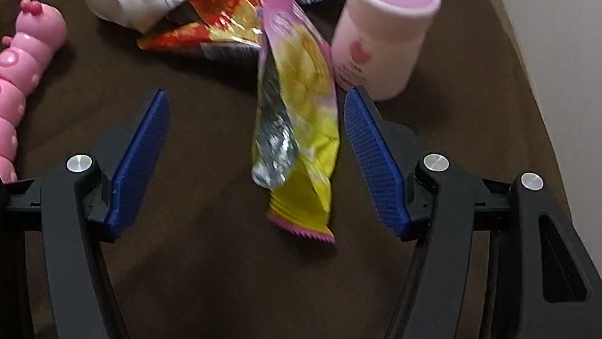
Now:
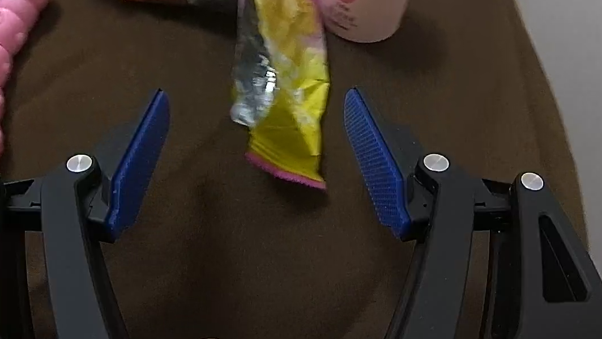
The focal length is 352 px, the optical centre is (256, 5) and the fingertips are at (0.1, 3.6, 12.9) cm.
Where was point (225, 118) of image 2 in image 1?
[244, 174]
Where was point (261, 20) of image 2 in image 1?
[281, 86]
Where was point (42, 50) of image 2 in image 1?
[56, 94]
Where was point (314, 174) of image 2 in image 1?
[324, 228]
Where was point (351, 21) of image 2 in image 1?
[363, 80]
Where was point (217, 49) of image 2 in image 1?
[233, 104]
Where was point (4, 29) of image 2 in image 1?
[19, 69]
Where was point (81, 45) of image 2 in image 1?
[97, 92]
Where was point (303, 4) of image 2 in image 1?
[318, 65]
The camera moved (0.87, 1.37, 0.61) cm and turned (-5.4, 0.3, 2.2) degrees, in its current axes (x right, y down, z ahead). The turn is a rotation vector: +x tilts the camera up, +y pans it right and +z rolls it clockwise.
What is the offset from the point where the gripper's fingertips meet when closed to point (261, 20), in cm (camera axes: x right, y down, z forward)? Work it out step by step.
In image 1: (281, 86)
Lens distortion: small
Corrected for the turn = (281, 86) rotated by (5.4, -0.3, -2.2) degrees = (281, 51)
Parallax in y = 51 − 20 = 31 px
Pixels from centre = 51 − 5 = 46 px
Depth = (focal length × move down − pixels from centre × move ahead) / parallax = (352 × 1.37 − 46 × 0.61) / 31 = (482.24 − 28.06) / 31 = 454.18 / 31 = 14.7 cm
Right of the camera = (x − centre x) × depth / focal length = (261 − 256) × 14.7 / 352 = 0.2 cm
Down from the camera = (y − centre y) × depth / focal length = (20 − 5) × 14.7 / 352 = 0.6 cm
From the fingertips = (right, down, depth) − fingertips = (0.2, 0.6, 14.7) − (0.1, 3.6, 12.9) = (0.1, -3.0, 1.8) cm
Is that point where the fingertips would close? no
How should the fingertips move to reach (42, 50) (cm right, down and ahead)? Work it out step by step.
In image 1: (56, 94)
Lens distortion: too large to triangulate
Depth ≈ 18.1 cm
Right of the camera ≈ -12.9 cm
Down from the camera ≈ 2.7 cm
From the fingertips = (right, down, depth) − fingertips = (-12.9, 2.7, 18.1) − (0.1, 3.6, 12.9) = (-13.0, -0.9, 5.2) cm
Is that point where the fingertips would close? no
